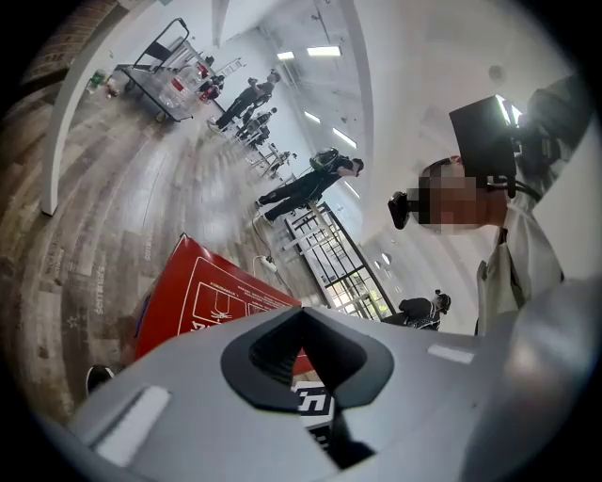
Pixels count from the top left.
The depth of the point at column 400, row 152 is 2.26 metres.
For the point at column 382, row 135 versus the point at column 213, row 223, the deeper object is the point at column 382, row 135.
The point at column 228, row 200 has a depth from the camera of 1.43 metres.
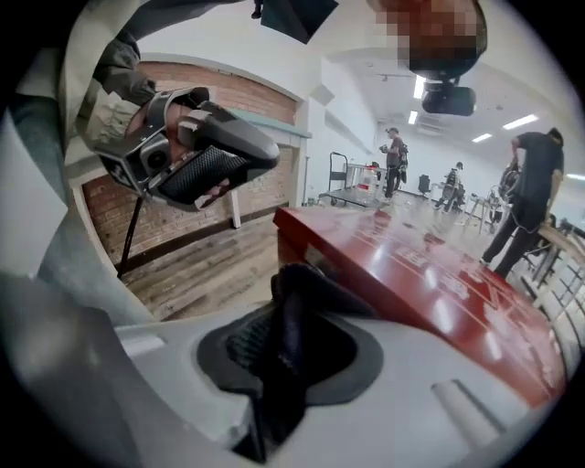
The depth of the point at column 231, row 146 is 0.11 metres.
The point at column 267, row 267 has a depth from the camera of 0.84 metres.
